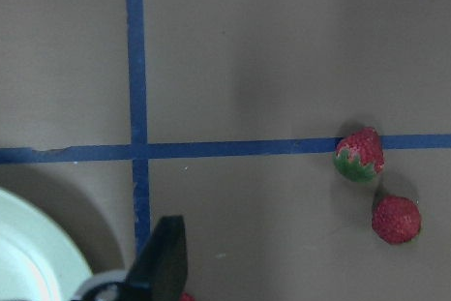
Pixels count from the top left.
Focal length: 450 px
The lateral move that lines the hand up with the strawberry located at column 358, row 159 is 3 cm right.
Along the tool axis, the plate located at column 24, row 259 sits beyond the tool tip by 10 cm.
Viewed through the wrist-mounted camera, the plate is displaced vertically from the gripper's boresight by 7 cm down.
